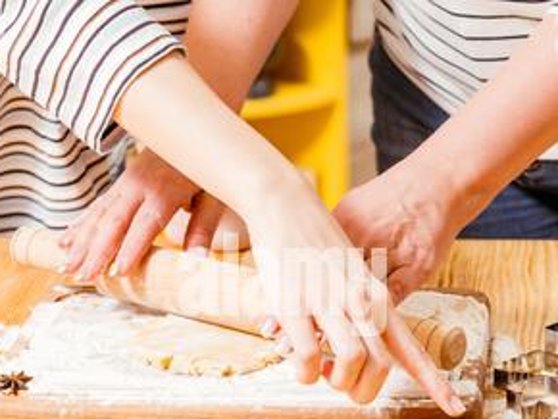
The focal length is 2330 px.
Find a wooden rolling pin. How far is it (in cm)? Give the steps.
Pixel: (206, 291)
Edge pixels: (10, 248), (464, 348)
Apparent span = √((464 - 10)² + (348 - 248)²) = 465 px
Actual span ≈ 32.7 cm
Distance = focal length · actual span / apparent span = 2330 · 32.7 / 465 = 163.9 cm
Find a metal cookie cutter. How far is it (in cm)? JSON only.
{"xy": [545, 398], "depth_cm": 155.6}
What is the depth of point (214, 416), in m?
1.499
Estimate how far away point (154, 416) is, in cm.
150.3
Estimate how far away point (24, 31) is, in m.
1.627
